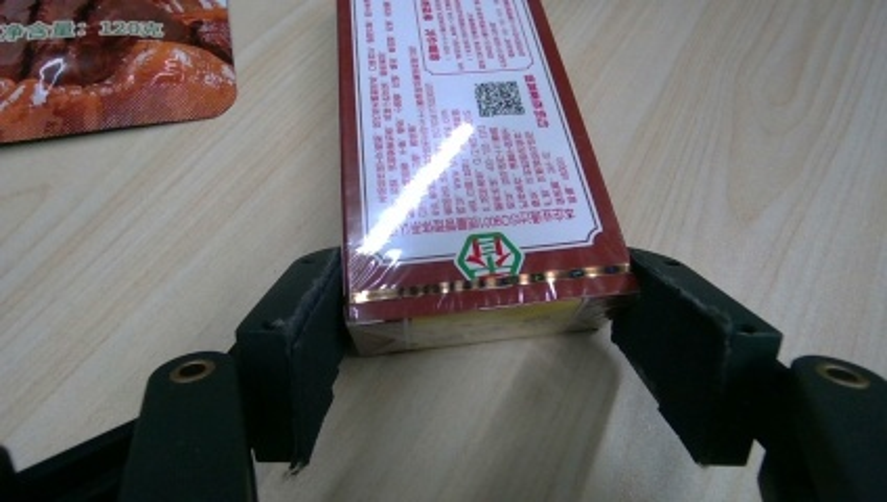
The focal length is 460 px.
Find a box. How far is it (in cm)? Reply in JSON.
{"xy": [484, 252], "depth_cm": 9.5}
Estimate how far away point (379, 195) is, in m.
0.09
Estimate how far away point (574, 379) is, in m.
0.11
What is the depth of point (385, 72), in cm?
11.0
